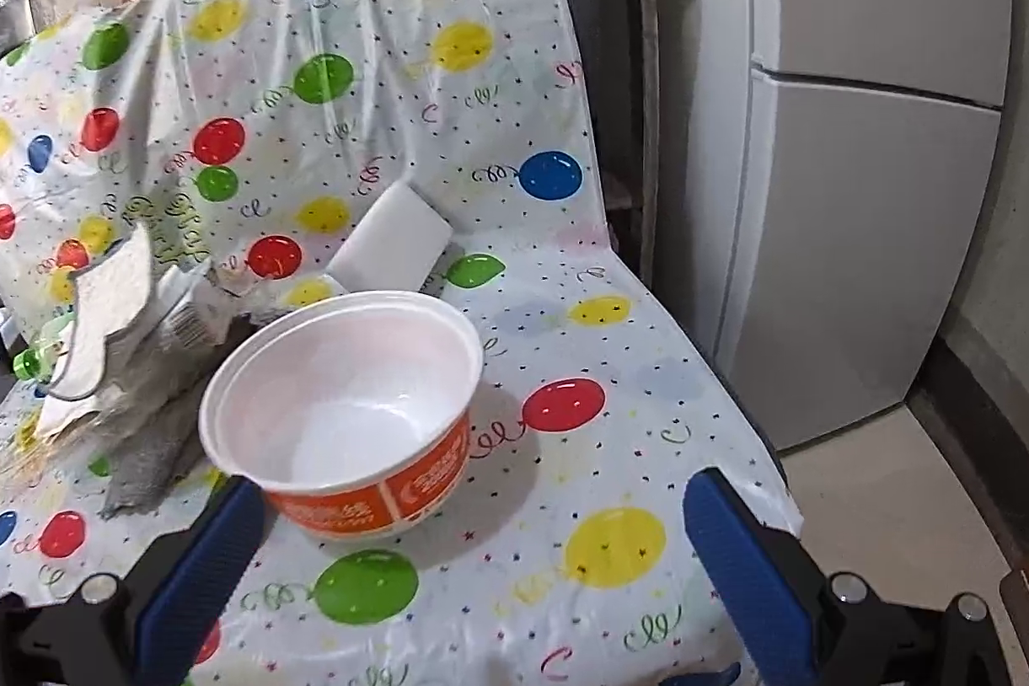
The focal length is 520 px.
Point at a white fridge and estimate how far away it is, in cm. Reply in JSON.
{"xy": [870, 107], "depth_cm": 38.4}
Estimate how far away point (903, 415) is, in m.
0.741
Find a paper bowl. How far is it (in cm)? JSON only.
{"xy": [348, 410], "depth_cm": 33.1}
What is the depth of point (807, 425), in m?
0.707
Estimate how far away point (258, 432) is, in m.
0.272
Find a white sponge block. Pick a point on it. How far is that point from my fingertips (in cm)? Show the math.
Where the fingertips would meet: at (477, 481), depth ≈ 12.9 cm
White sponge block: at (390, 246), depth ≈ 40.7 cm
Forward = object depth - fingertip depth = 40.7 - 12.9 = 27.8 cm
Right of the fingertips ≈ -6.7 cm
Down from the fingertips ≈ -10.9 cm
Straight-line distance = sqrt(forward^2 + right^2 + down^2) = sqrt(27.8^2 + (-6.7)^2 + (-10.9)^2) = 30.6 cm
